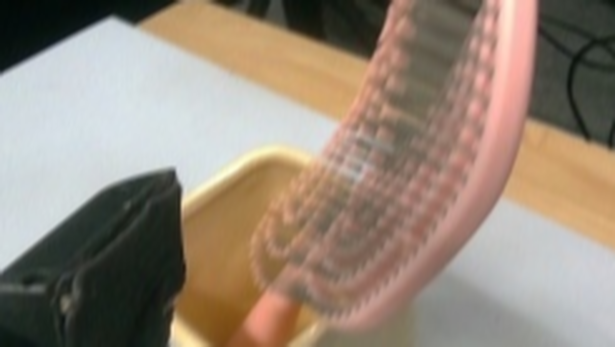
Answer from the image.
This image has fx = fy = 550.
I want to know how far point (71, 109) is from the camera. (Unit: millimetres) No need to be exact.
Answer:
468 millimetres
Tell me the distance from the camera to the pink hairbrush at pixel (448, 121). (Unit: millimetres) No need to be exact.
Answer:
108 millimetres
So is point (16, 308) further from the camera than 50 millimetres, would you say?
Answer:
yes
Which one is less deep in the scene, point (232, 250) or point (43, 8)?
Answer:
point (232, 250)
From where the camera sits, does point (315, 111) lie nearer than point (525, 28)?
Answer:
no
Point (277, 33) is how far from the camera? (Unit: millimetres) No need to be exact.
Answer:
546 millimetres
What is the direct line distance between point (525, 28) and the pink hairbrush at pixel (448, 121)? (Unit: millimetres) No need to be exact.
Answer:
24 millimetres
